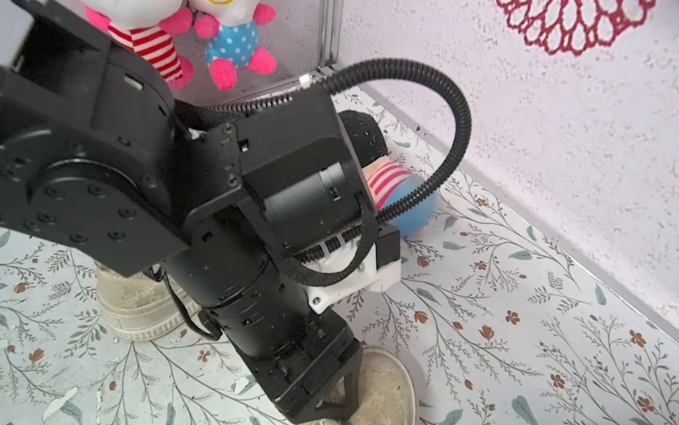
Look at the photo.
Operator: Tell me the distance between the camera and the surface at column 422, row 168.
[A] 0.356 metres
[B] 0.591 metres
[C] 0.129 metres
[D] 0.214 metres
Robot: [B] 0.591 metres
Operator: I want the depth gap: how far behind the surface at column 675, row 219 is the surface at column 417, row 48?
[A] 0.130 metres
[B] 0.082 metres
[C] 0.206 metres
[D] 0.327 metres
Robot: [C] 0.206 metres
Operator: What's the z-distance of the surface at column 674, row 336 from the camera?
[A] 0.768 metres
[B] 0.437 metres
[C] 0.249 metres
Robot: [B] 0.437 metres
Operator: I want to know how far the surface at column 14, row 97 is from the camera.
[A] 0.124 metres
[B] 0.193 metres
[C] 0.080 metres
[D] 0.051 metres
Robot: [A] 0.124 metres
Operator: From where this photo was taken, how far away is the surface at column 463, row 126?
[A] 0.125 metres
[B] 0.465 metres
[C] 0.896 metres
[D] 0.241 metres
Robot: [D] 0.241 metres
